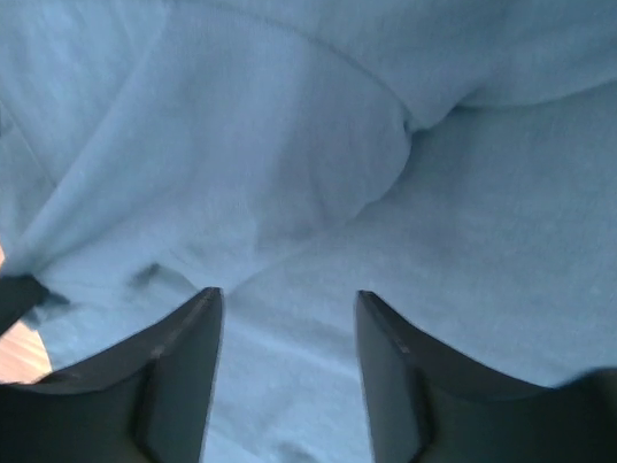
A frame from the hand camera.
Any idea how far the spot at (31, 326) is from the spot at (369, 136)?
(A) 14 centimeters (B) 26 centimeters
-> B
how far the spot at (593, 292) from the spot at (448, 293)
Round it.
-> 5 centimeters
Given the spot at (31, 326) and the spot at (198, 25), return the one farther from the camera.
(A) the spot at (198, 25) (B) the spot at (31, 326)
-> B
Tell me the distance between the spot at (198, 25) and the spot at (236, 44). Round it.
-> 2 centimeters
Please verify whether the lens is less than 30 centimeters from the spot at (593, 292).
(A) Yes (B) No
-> A
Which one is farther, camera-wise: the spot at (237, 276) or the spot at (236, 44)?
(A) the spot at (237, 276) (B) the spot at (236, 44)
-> A
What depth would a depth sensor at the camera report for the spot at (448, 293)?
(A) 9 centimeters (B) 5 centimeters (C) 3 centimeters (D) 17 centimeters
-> D
